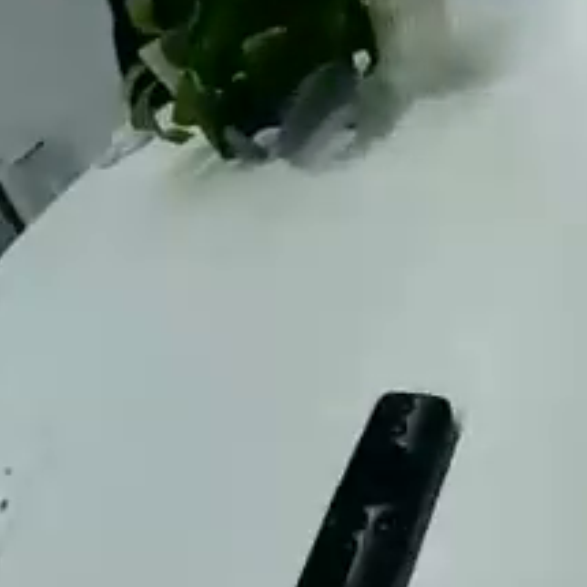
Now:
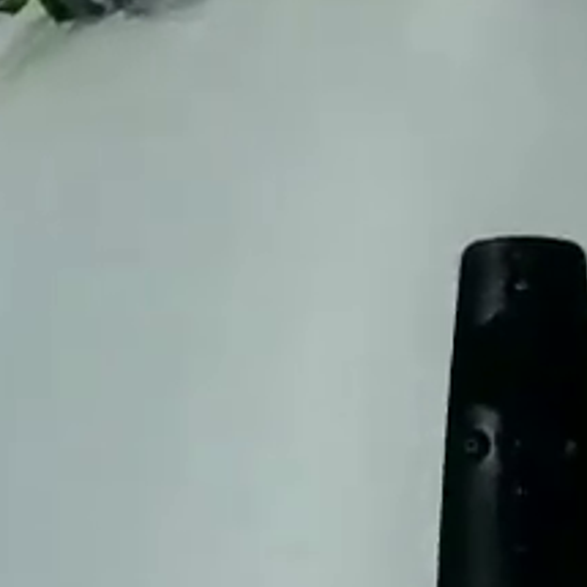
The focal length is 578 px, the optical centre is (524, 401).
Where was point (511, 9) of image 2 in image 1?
out of view
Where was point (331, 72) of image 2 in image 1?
[475, 244]
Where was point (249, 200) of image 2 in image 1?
[414, 354]
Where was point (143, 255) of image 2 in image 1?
[327, 389]
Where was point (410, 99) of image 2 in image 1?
[540, 274]
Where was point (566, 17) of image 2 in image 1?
out of view
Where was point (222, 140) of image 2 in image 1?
[388, 299]
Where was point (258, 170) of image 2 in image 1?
[420, 329]
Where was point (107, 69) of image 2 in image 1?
[276, 214]
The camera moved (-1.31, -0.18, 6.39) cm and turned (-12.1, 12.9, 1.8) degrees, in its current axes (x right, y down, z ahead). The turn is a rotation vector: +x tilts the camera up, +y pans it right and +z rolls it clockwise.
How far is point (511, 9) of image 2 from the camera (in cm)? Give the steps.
Same point in image 1: out of view, so can't triangulate
Depth ≈ 27.6 cm
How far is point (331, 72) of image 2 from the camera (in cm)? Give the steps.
Same point in image 1: (475, 244)
Lens distortion: too large to triangulate
Depth ≈ 24.5 cm
